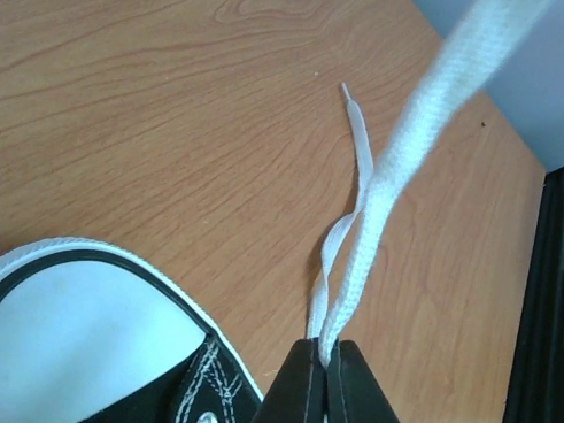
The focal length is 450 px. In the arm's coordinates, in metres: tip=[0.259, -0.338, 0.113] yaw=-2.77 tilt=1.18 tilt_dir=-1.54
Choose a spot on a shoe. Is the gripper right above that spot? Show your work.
Shoe: pixel (99, 376)
Spot straight below the gripper: (192, 418)
Offset right in the image: about -0.030 m
Offset up in the image: about 0.008 m
Image right, in the arm's axes = (cos(yaw), sin(yaw)) = (cos(-2.77), sin(-2.77)) = (-0.932, -0.363)
Image up, in the arm's axes = (-sin(yaw), cos(yaw)) = (0.363, -0.932)
Move = offset right * image right + offset up * image up = -0.030 * (-0.932, -0.363) + 0.008 * (0.363, -0.932) = (0.031, 0.003) m
Goal = tip + move = (0.259, -0.338) + (0.031, 0.003) = (0.290, -0.335) m
Length of the move = sqrt(0.031^2 + 0.003^2) = 0.031 m
Lined up (within 0.02 m)? 0.031 >= 0.02, so no
